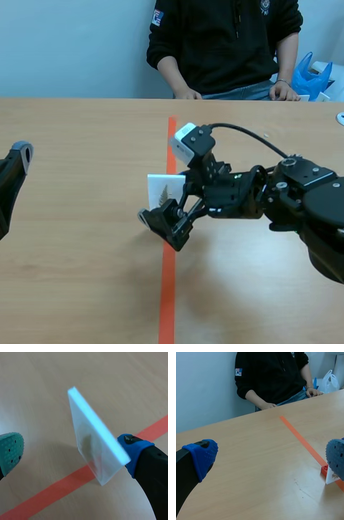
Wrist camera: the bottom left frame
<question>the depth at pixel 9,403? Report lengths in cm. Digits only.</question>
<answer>23.5</answer>
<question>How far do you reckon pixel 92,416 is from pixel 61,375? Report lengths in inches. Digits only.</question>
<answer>7.8</answer>
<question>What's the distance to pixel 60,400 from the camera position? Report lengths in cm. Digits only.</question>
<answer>22.4</answer>
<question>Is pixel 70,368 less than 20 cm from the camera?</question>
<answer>No.</answer>
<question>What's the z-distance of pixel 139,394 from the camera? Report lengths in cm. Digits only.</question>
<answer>21.0</answer>
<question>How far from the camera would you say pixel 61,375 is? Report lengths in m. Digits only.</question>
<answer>0.246</answer>
